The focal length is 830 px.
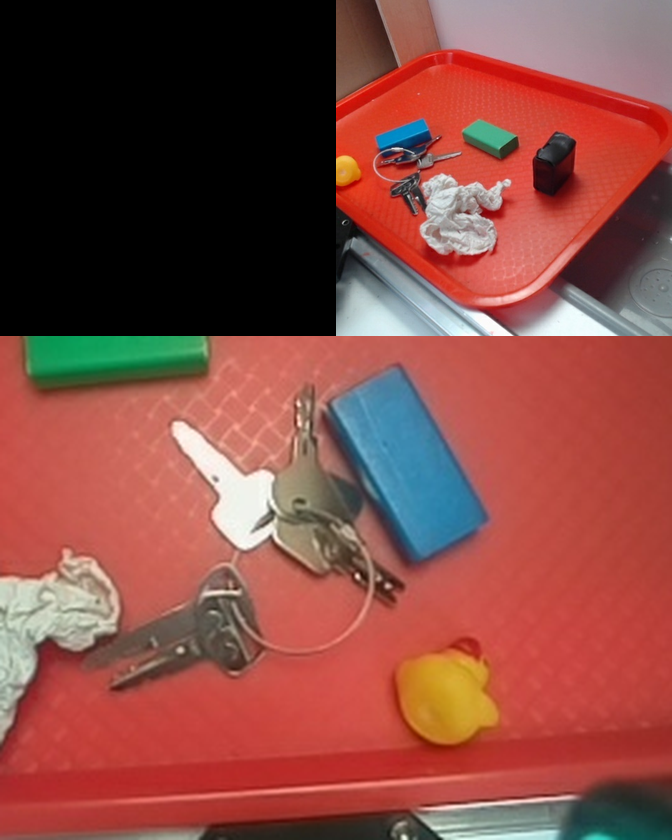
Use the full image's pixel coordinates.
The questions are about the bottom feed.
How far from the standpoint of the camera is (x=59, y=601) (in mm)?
276

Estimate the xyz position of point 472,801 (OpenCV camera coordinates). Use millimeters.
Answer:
(46, 71, 282)

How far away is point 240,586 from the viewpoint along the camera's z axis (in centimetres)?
29.2

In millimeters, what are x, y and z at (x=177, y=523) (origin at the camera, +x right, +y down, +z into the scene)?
(-56, -23, 294)

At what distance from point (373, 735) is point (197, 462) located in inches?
4.53

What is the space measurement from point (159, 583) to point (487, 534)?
0.389ft

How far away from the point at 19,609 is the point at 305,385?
0.424 ft

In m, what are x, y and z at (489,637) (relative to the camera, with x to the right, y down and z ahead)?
(0.055, 0.018, 0.302)

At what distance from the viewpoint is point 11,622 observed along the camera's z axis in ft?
0.89

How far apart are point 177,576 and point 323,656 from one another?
0.193 ft

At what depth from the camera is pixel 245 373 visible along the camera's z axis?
302 millimetres

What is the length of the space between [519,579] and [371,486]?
0.210 ft

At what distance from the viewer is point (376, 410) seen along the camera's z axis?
0.29 m

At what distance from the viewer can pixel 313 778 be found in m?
0.28

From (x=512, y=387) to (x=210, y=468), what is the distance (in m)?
0.12

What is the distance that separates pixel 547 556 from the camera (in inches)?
12.11

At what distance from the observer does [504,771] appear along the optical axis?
283 mm

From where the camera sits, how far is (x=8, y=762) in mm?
277
